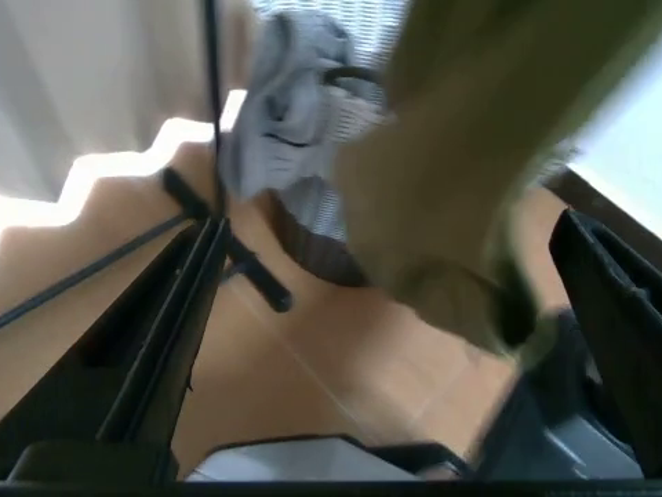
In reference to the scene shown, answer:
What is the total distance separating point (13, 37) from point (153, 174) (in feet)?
1.218

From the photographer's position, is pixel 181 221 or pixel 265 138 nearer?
pixel 265 138

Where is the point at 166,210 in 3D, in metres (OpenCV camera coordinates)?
(-0.360, -0.084, 0.995)

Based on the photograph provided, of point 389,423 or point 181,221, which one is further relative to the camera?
point 181,221

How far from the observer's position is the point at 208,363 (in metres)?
0.805

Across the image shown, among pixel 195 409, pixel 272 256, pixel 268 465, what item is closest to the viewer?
pixel 268 465

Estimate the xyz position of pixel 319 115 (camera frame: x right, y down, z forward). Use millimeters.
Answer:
(-16, -183, 613)

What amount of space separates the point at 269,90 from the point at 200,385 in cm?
50.5

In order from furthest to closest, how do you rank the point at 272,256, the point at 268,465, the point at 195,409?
the point at 272,256 → the point at 195,409 → the point at 268,465

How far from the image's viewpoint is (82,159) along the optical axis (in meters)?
0.977

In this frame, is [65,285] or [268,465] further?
[65,285]

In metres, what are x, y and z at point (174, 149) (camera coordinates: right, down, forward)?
(-0.370, -0.234, 1.074)

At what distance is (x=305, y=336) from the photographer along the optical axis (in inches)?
34.05

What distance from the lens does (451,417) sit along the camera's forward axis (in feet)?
2.717

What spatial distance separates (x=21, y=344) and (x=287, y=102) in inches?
24.81

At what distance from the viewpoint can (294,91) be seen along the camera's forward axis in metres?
0.590

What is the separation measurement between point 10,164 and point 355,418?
0.792 meters

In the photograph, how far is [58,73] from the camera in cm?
80.7

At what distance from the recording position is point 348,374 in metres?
0.833

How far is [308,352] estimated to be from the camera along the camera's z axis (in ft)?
2.778

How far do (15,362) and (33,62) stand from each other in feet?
1.650

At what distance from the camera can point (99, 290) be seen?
0.871 meters

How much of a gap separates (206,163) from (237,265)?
30.5 cm
